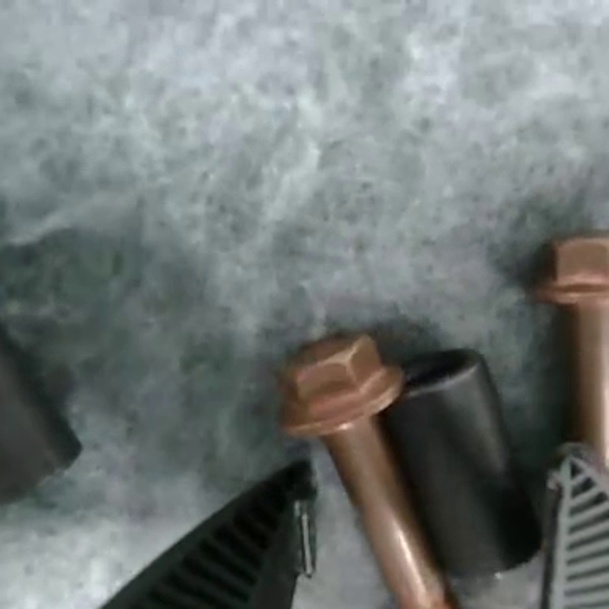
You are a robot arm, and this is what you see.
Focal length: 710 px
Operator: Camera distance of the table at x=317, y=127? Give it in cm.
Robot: 11.0
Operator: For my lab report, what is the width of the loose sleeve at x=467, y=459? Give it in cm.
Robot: 1.7
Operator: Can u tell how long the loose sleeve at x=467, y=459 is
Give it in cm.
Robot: 3.9
